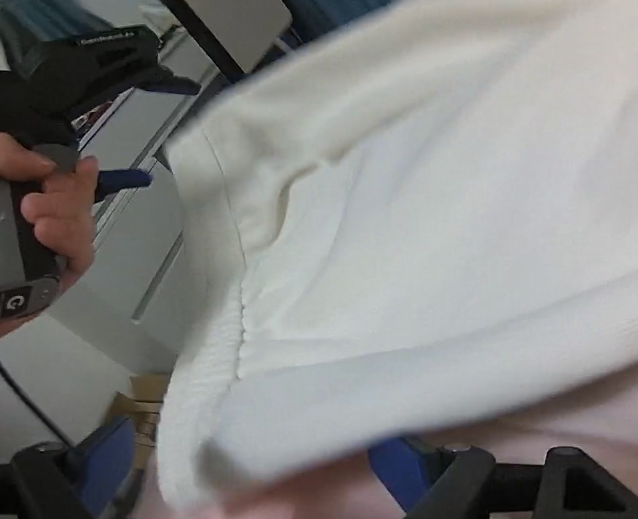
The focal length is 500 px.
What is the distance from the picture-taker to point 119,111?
3.841 feet

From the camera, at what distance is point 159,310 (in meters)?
1.182

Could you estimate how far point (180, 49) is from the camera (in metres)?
1.337

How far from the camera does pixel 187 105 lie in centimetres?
133.5

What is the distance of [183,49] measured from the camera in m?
1.343

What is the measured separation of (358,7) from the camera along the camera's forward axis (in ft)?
5.252

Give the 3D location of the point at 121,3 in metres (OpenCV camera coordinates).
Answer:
(-0.725, -1.021, 1.646)

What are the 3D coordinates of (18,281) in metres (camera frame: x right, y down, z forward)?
(-0.133, 0.007, 0.192)

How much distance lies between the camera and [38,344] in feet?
4.227

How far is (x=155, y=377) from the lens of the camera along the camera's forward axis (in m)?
1.367

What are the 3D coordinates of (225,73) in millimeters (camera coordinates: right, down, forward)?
(-223, -472, 1179)

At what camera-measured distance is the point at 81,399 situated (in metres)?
1.353
